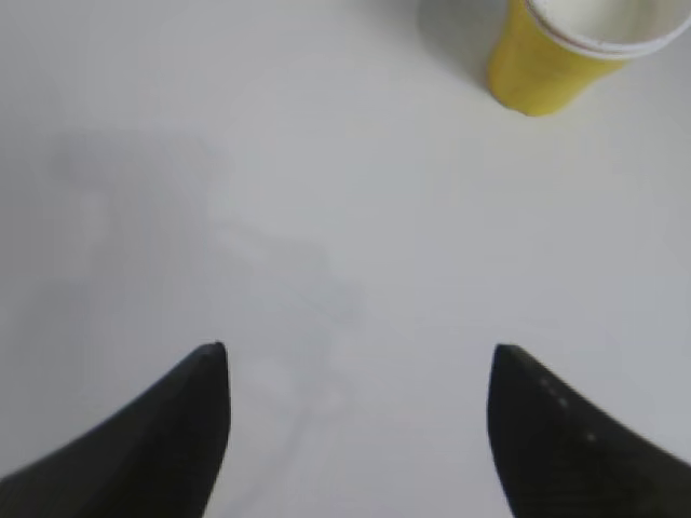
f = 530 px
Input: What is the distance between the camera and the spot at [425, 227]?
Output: Approximately 25.2 cm.
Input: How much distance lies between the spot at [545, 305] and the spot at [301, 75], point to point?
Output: Best guess: 16.1 cm.
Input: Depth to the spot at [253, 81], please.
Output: The camera is 26.3 cm from the spot at [253, 81].
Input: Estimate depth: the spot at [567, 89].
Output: It's about 23.0 cm away.
